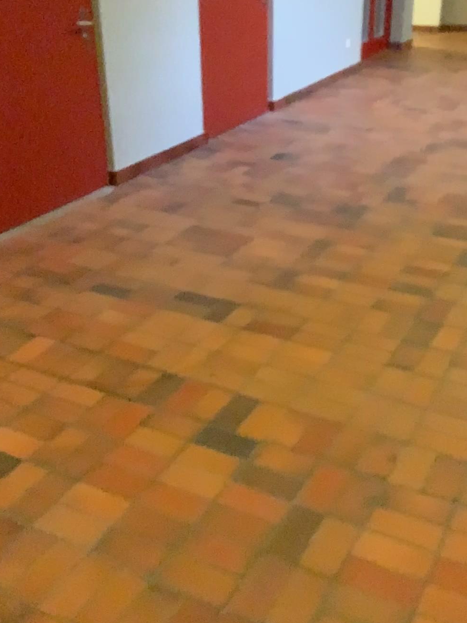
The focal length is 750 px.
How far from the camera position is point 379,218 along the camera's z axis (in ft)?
13.7

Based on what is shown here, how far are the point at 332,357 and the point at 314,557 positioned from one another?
101cm

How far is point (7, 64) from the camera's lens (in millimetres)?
3808

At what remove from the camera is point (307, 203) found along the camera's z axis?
4413mm

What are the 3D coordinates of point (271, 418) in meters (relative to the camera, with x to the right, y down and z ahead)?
(0.13, 0.36, 2.55)

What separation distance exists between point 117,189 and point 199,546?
312 cm

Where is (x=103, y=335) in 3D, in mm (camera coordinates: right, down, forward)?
(-528, 98, 3063)

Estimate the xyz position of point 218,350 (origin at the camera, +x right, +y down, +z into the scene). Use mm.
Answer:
(-60, 150, 2938)

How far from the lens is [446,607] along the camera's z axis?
1.84 meters

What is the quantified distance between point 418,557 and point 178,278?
190cm

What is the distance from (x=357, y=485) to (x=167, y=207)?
2587 mm

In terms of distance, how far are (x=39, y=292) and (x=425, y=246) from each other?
1.92 m

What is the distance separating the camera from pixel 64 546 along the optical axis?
2.05m

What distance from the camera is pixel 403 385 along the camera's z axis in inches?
106

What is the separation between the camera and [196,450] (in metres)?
2.40

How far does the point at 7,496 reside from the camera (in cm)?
223

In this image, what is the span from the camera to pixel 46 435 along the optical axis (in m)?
2.48

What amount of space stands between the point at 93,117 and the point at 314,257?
5.84 feet
